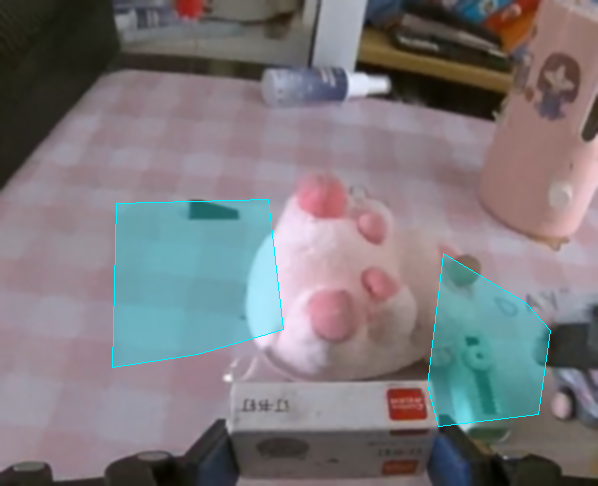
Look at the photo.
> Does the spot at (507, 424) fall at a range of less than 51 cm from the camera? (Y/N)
Y.
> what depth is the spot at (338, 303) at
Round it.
22 cm.
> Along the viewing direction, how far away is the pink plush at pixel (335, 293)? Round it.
22 cm.
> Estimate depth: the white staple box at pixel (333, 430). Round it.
12 cm.
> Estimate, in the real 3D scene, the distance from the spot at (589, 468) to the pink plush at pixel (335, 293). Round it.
16 cm.
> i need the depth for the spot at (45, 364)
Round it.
25 cm.
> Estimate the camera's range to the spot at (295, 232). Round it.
25 cm.
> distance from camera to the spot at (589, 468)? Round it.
24 cm.
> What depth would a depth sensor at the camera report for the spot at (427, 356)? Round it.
27 cm.
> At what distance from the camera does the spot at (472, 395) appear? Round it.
25 cm.
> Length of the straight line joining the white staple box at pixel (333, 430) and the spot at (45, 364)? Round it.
19 cm.
